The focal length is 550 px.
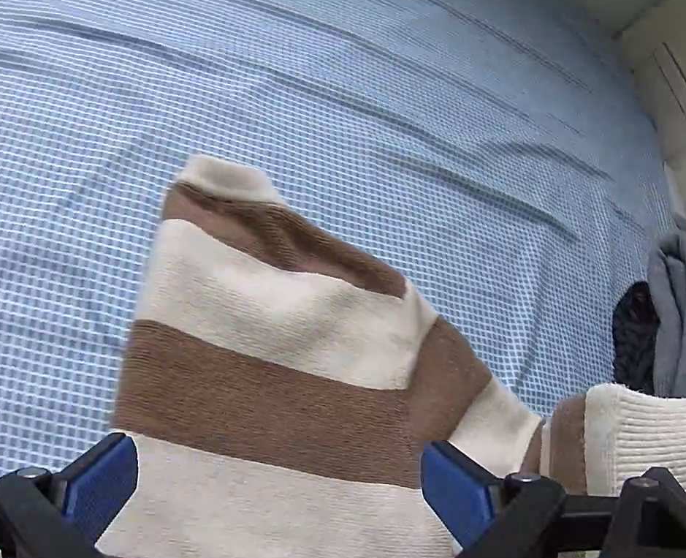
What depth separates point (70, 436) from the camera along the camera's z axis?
9.80 inches

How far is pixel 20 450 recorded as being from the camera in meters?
0.23

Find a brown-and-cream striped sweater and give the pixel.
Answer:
[284,382]

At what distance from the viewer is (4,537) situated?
7.5 centimetres

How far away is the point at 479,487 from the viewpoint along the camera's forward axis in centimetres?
10.5
